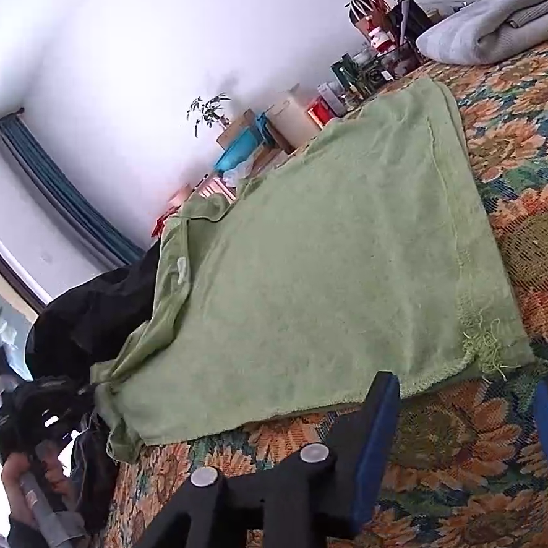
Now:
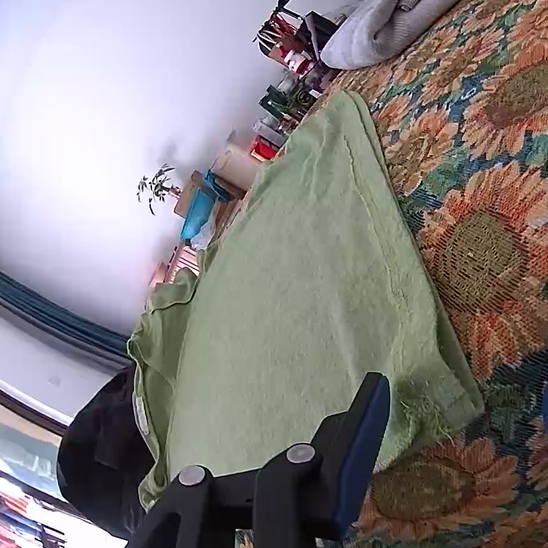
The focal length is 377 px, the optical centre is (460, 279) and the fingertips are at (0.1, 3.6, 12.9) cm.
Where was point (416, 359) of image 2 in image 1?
[489, 299]
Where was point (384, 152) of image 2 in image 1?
[467, 142]
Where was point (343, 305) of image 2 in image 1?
[402, 253]
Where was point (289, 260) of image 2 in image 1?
[346, 206]
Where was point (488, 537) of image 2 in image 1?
[458, 511]
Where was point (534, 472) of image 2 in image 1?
[527, 451]
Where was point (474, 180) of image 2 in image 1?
out of view
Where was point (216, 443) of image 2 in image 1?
[224, 351]
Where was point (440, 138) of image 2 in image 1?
[525, 145]
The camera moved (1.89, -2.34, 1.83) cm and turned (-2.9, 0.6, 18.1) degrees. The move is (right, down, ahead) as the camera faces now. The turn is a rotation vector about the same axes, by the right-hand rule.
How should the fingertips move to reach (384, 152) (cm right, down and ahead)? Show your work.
Match in image 1: (467, 142)
Lens distortion: too large to triangulate
Estimated depth ≈ 23.2 cm
Right of the camera ≈ -4.9 cm
Down from the camera ≈ -8.3 cm
Offset = (right, down, depth) − fingertips = (-4.9, -8.3, 23.2) − (0.1, 3.6, 12.9) = (-5.0, -11.9, 10.3) cm
Between the fingers? no
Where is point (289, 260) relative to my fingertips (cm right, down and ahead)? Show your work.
Match in image 1: (346, 206)
Lens distortion: too large to triangulate
Estimated depth ≈ 24.8 cm
Right of the camera ≈ -12.1 cm
Down from the camera ≈ -1.4 cm
Offset = (right, down, depth) − fingertips = (-12.1, -1.4, 24.8) − (0.1, 3.6, 12.9) = (-12.2, -5.0, 11.9) cm
Between the fingers? no
